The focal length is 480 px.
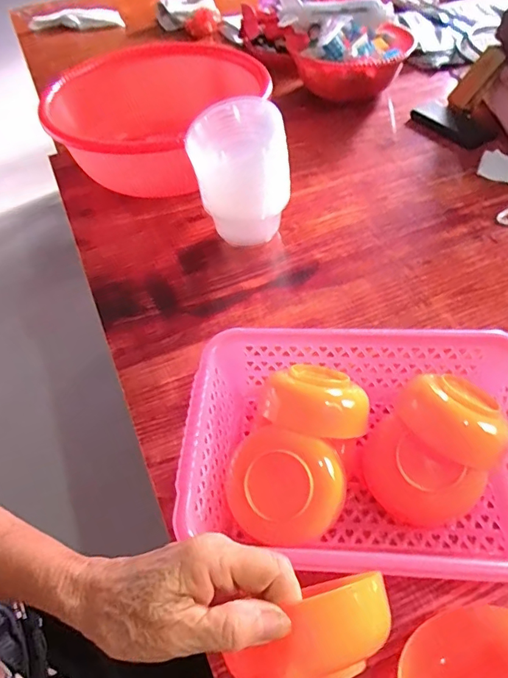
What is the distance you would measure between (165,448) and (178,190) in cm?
43.0

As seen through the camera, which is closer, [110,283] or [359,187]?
[110,283]

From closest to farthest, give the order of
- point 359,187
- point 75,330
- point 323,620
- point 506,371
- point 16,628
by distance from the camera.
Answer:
point 323,620 → point 16,628 → point 506,371 → point 359,187 → point 75,330

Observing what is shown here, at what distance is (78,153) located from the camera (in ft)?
2.208

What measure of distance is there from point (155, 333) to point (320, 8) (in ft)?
2.648

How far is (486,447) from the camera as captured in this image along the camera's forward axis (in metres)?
0.401

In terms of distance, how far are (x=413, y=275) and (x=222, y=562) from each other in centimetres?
47.8

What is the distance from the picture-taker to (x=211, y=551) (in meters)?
0.245

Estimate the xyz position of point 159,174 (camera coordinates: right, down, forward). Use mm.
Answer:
(-138, -240, 698)

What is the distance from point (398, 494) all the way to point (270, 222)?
388 millimetres

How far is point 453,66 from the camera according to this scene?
39.72 inches

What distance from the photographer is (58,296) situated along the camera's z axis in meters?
1.446

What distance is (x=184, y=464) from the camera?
0.392 metres

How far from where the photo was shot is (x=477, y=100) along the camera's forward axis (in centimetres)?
86.8

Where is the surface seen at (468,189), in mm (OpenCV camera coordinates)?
(327, -228, 731)

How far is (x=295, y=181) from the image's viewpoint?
76.0 centimetres

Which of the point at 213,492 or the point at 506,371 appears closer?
the point at 213,492

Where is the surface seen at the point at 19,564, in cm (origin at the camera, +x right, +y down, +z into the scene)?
(-13.2, 12.6, 26.9)

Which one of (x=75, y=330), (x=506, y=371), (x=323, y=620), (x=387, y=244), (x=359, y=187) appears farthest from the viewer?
(x=75, y=330)

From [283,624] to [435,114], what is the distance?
898mm

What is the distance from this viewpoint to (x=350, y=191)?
29.35 inches

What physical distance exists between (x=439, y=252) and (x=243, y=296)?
270 millimetres

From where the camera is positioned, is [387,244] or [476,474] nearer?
[476,474]
